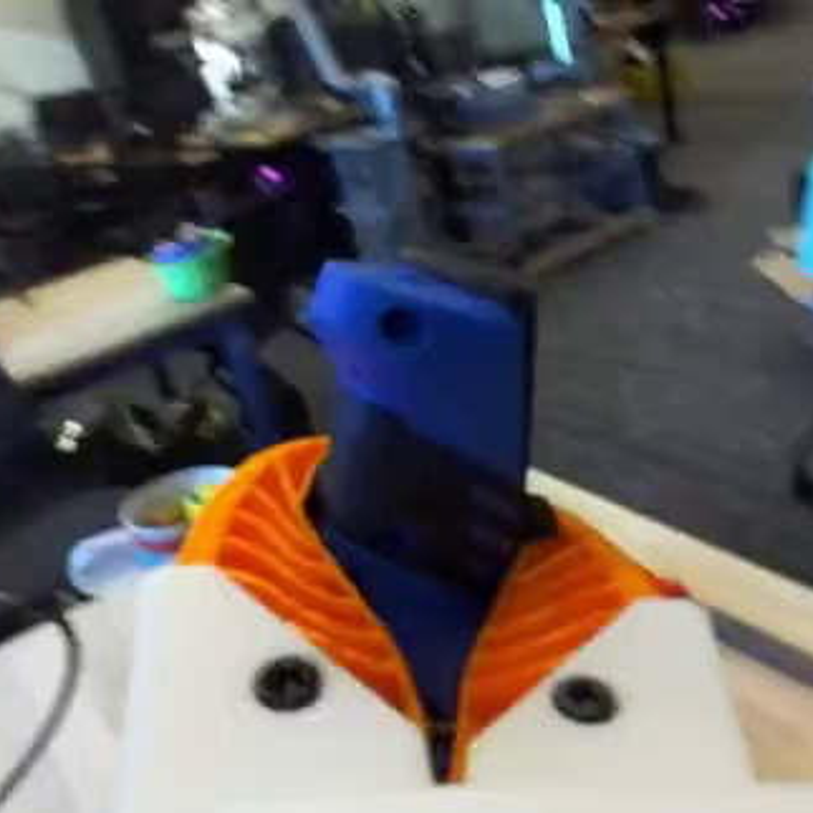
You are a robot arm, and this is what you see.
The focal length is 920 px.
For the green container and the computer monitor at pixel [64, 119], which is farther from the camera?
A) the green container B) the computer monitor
B) the computer monitor
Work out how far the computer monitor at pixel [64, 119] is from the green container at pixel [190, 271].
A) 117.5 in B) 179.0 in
A) 117.5 in
